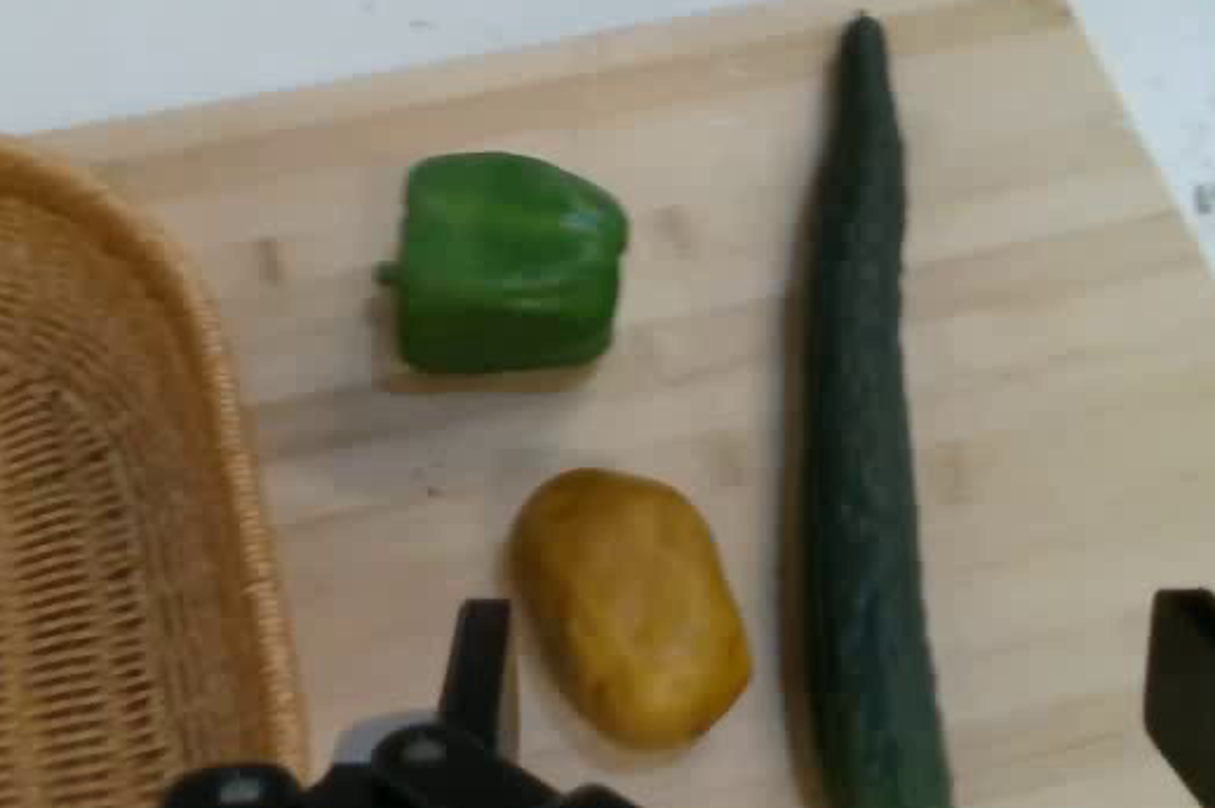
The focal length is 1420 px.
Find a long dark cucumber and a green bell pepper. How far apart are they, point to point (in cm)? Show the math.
Long dark cucumber: pixel (870, 466), depth: about 46.0 cm
Green bell pepper: pixel (506, 266), depth: about 46.4 cm
Difference across the image: about 13.5 cm
Depth difference = 46.4 - 46.0 = 0.4 cm
Total distance = sqrt(difference across the image^2 + depth difference^2) = sqrt(13.5^2 + 0.4^2) = 13.5 cm
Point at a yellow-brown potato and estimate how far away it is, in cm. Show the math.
Pixel: (631, 607)
Edge pixels: (567, 469), (694, 737)
Size in pixels = sqrt((694 - 567)^2 + (737 - 469)^2) = 297 px
Real size: about 9.2 cm
Distance = focal length * real size / size in pixels = 1420 * 9.2 / 297 = 44.0 cm
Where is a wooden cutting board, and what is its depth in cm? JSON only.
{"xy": [1077, 419], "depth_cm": 51.0}
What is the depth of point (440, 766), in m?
0.125
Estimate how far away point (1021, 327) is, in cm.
52.7
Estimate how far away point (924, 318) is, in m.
0.529
